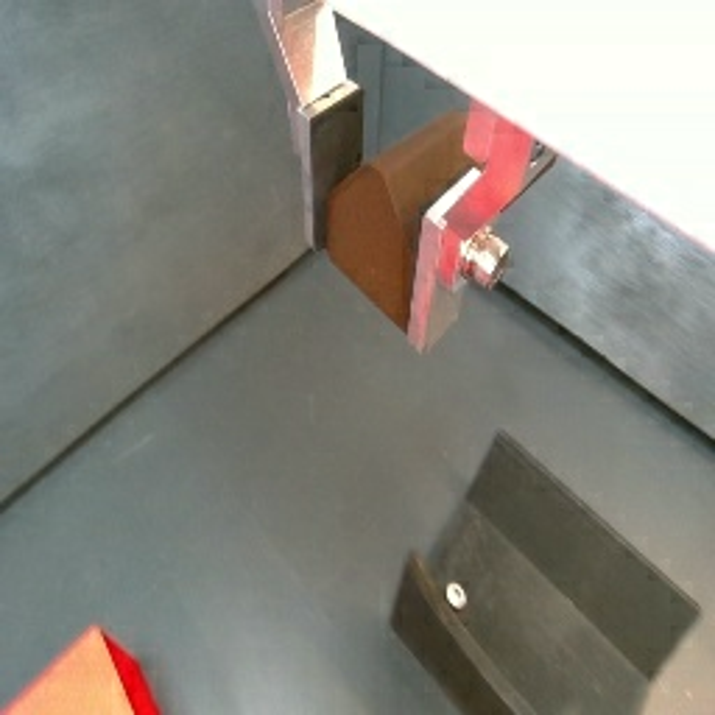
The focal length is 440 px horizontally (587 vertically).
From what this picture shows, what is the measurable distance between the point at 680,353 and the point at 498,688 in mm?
245

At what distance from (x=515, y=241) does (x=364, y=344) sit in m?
0.15

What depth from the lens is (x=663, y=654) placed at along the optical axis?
0.750 feet

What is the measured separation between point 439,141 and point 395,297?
40 mm

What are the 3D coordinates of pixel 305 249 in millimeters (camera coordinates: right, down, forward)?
(-39, -74, 391)

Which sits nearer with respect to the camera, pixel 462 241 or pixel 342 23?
pixel 462 241

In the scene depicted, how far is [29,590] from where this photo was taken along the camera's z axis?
253 mm

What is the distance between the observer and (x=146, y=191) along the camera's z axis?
12.44 inches

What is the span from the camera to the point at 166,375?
1.083 ft

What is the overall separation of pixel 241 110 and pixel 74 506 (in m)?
0.25

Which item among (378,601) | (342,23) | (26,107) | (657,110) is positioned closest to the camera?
(657,110)

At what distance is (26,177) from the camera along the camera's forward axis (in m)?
0.28

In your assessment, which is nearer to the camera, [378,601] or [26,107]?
[378,601]

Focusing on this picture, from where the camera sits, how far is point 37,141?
0.919 ft

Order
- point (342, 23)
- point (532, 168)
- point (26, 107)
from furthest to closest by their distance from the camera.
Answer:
point (342, 23)
point (26, 107)
point (532, 168)

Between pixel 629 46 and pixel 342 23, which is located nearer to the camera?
pixel 629 46

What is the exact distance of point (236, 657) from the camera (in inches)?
9.41

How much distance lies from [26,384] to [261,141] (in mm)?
218

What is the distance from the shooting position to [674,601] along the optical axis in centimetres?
22.6

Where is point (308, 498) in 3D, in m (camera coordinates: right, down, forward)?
(-0.026, 0.068, 0.286)

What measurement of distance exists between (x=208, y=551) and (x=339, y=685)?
98mm

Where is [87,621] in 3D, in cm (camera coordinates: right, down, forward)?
(-14.8, 11.1, 24.6)

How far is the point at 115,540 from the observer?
0.882 feet
